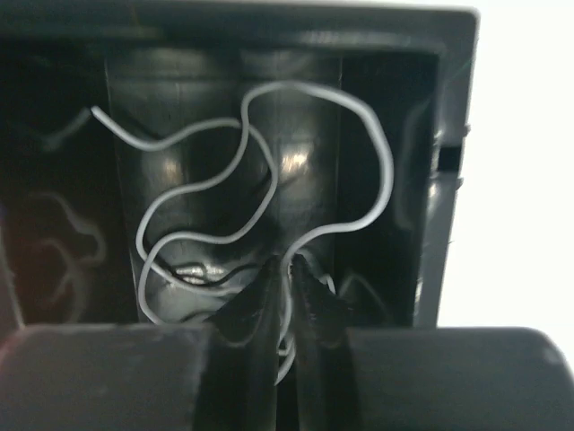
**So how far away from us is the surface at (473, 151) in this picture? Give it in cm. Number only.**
17.6

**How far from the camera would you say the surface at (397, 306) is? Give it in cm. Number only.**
11.7

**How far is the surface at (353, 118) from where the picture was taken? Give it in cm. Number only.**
13.5

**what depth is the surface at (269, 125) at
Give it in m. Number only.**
0.143

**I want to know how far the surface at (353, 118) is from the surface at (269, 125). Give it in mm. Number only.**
34

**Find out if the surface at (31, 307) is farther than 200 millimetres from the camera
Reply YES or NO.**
NO

